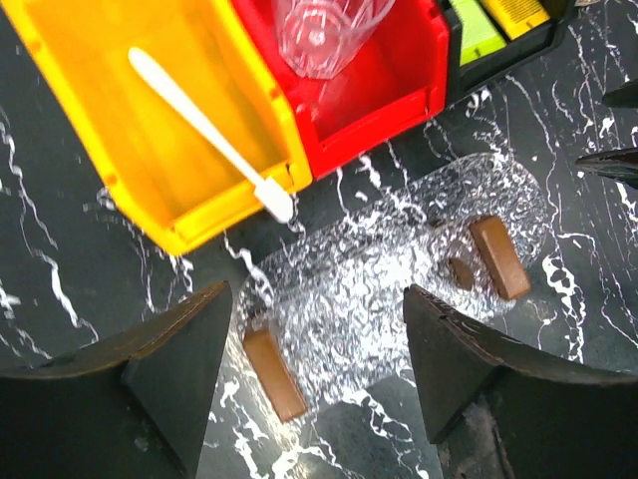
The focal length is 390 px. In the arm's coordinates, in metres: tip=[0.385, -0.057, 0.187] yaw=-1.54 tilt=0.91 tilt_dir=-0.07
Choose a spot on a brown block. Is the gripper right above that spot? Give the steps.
Brown block: pixel (494, 244)
Where the gripper would land: (289, 274)
Gap right in the picture ≈ 0.133 m
Gap up in the picture ≈ 0.025 m
Picture right, in the arm's axes = (cos(yaw), sin(yaw)) = (cos(-1.54), sin(-1.54)) = (0.031, -1.000)
Picture up, in the arm's axes = (-sin(yaw), cos(yaw)) = (1.000, 0.031)
Move = gap right · picture right + gap up · picture up = 0.133 · (0.031, -1.000) + 0.025 · (1.000, 0.031) = (0.029, -0.132) m
Target = tip + move = (0.385, -0.057) + (0.029, -0.132) = (0.414, -0.189) m
Length of the move = √(0.029² + (-0.132)²) = 0.135 m
Lined up (within 0.02 m)? 0.135 ≥ 0.02, so no
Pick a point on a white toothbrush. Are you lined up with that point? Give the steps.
White toothbrush: pixel (273, 197)
Where the gripper would land: (289, 274)
Gap right in the picture ≈ -0.015 m
Gap up in the picture ≈ 0.054 m
Picture right, in the arm's axes = (cos(yaw), sin(yaw)) = (cos(-1.54), sin(-1.54)) = (0.031, -1.000)
Picture up, in the arm's axes = (-sin(yaw), cos(yaw)) = (1.000, 0.031)
Move = gap right · picture right + gap up · picture up = -0.015 · (0.031, -1.000) + 0.054 · (1.000, 0.031) = (0.054, 0.017) m
Target = tip + move = (0.385, -0.057) + (0.054, 0.017) = (0.439, -0.040) m
Length of the move = √(0.054² + 0.017²) = 0.057 m
Lined up (within 0.02 m)? 0.057 ≥ 0.02, so no
